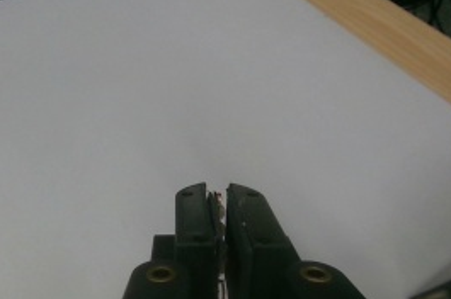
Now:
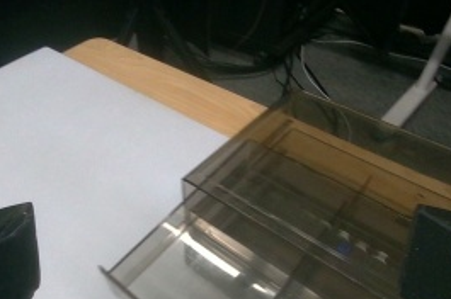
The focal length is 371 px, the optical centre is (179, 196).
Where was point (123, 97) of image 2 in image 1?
[308, 20]
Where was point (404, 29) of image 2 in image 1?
out of view
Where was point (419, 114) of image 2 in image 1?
out of view
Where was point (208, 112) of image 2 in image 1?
[419, 66]
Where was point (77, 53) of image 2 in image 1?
out of view
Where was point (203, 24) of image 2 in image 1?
out of view
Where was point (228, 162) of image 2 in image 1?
out of view
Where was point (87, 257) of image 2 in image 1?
hidden
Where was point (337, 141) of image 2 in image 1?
out of view
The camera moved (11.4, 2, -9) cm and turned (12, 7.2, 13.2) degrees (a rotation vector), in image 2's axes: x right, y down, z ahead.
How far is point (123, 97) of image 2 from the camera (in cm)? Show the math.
Same point in image 1: (308, 20)
Lens distortion: small
Corrected for the turn = (308, 20) rotated by (-12, -7.2, -13.2) degrees = (220, 94)
Parallax in x = 220 - 123 = 97 px
Pixels from centre = 220 - 179 = 41 px
Depth = (focal length * move right - pixels from centre * move ahead) / parallax = (371 * 11.4 - 41 * (-9)) / 97 = (4229.4 - (-369)) / 97 = 4598.4 / 97 = 47.4 cm
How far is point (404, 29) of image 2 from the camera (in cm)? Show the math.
Same point in image 1: out of view, so can't triangulate
Depth by eye ~ 177.3 cm
